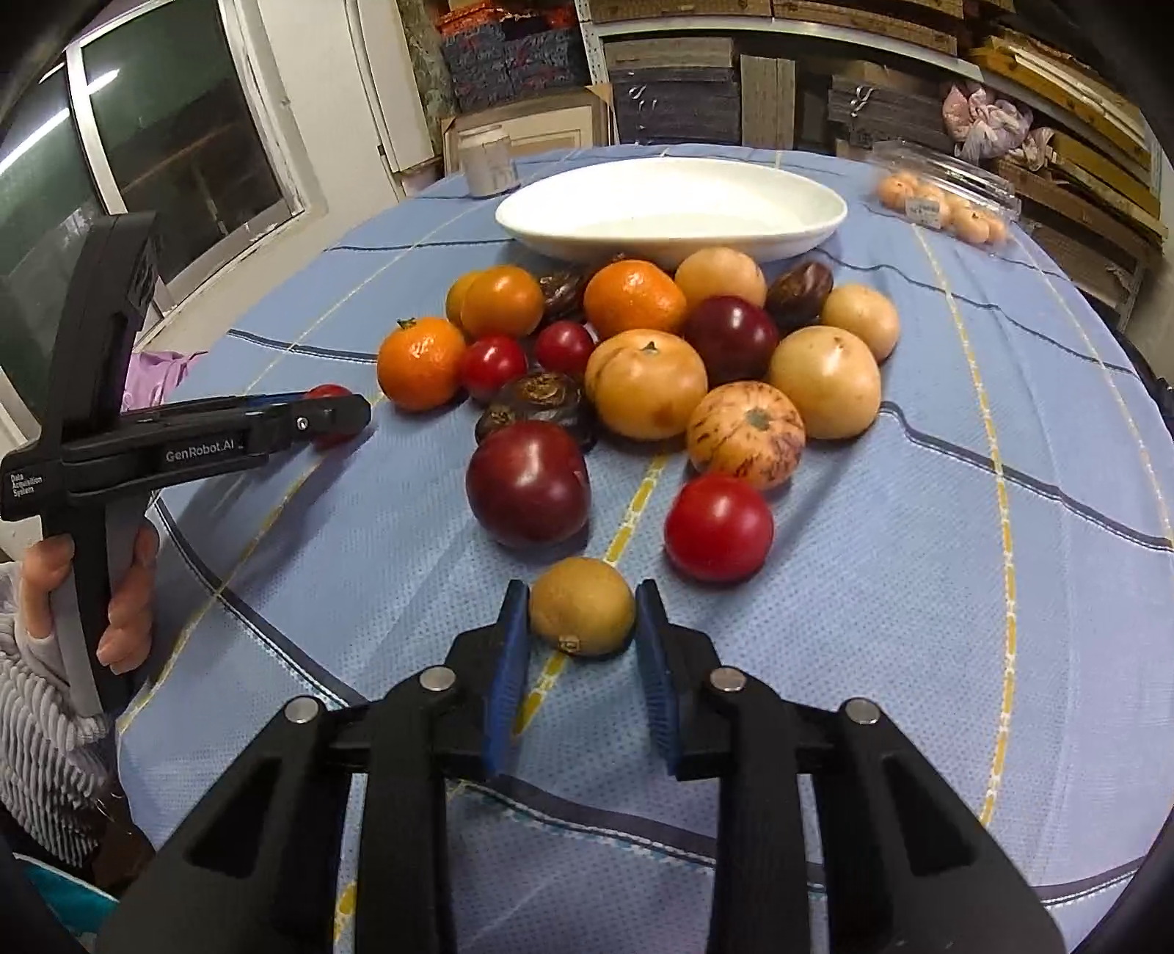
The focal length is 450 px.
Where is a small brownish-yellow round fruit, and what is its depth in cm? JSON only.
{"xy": [582, 615], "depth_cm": 11.0}
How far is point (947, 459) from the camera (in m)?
0.14
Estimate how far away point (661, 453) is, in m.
0.17
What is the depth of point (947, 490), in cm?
13.2
